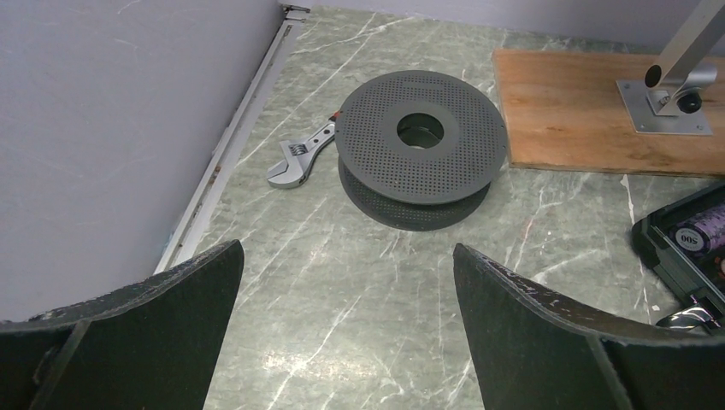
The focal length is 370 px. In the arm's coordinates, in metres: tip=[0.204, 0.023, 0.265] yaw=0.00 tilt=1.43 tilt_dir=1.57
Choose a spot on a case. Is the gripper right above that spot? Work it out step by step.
Case: at (675, 248)
Where the gripper would land: (352, 356)
Error right in the picture ≈ 0.326 m
Error up in the picture ≈ 0.096 m
Picture right, in the arm's axes = (cos(yaw), sin(yaw)) = (cos(0.00), sin(0.00)) = (1.000, 0.000)
Picture up, in the arm's axes = (-sin(yaw), cos(yaw)) = (0.000, 1.000)
Move = error right × picture right + error up × picture up = 0.326 × (1.000, 0.000) + 0.096 × (0.000, 1.000) = (0.326, 0.096) m
Goal = tip + move = (0.204, 0.023) + (0.326, 0.096) = (0.530, 0.119) m
Distance to move = √(0.326² + 0.096²) = 0.340 m
Lined up (within 0.02 m)? 0.340 ≥ 0.02, so no
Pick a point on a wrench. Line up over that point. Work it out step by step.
Wrench: at (298, 158)
Where the gripper would land: (352, 356)
Error right in the picture ≈ -0.075 m
Error up in the picture ≈ 0.237 m
Picture right, in the arm's axes = (cos(yaw), sin(yaw)) = (cos(0.00), sin(0.00)) = (1.000, 0.000)
Picture up, in the arm's axes = (-sin(yaw), cos(yaw)) = (0.000, 1.000)
Move = error right × picture right + error up × picture up = -0.075 × (1.000, 0.000) + 0.237 × (0.000, 1.000) = (-0.075, 0.237) m
Goal = tip + move = (0.204, 0.023) + (-0.075, 0.237) = (0.129, 0.260) m
Distance to move = √((-0.075)² + 0.237²) = 0.249 m
Already lined up (within 0.02 m)? 0.249 ≥ 0.02, so no
